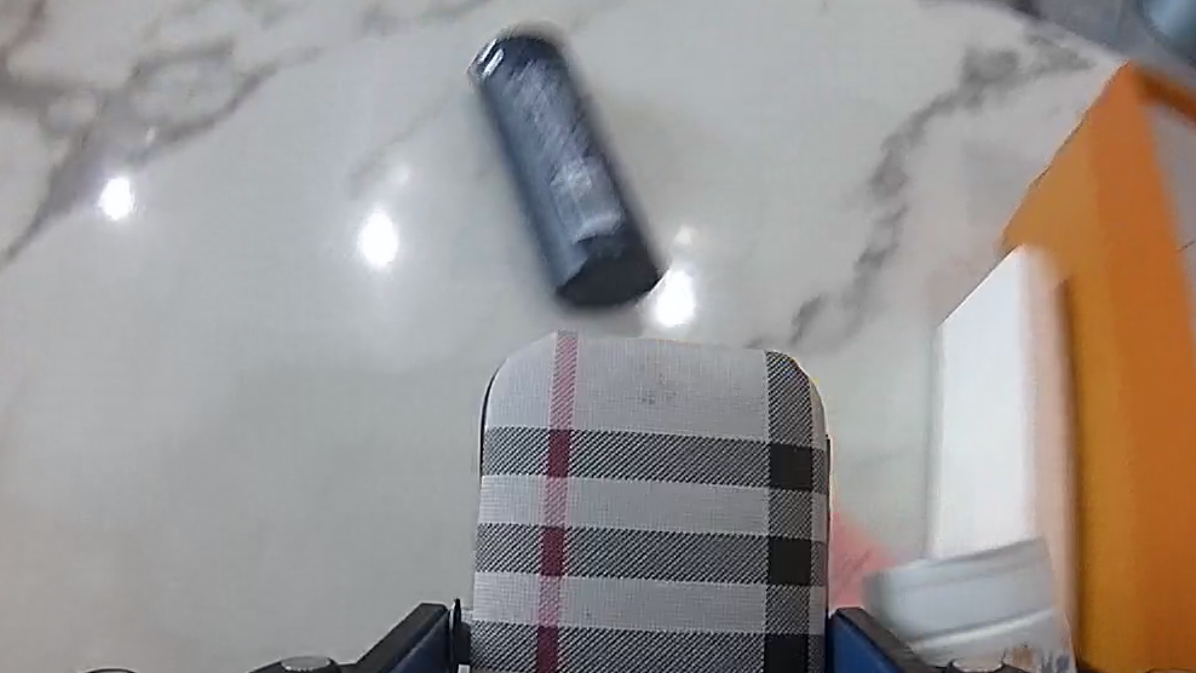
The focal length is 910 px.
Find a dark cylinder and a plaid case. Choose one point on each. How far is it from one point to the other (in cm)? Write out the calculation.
Dark cylinder: at (564, 171), depth ≈ 32.0 cm
Plaid case: at (645, 605), depth ≈ 13.1 cm
Gap in the image plane ≈ 11.9 cm
Depth gap = 32.0 − 13.1 = 18.9 cm
Straight-line distance = √(gap in the image plane² + depth gap²) = √(11.9² + 18.9²) = 22.3 cm
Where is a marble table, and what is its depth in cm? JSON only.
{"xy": [159, 281], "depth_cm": 29.8}
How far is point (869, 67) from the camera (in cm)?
44.5
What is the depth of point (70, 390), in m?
0.27
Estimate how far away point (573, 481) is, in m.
0.14
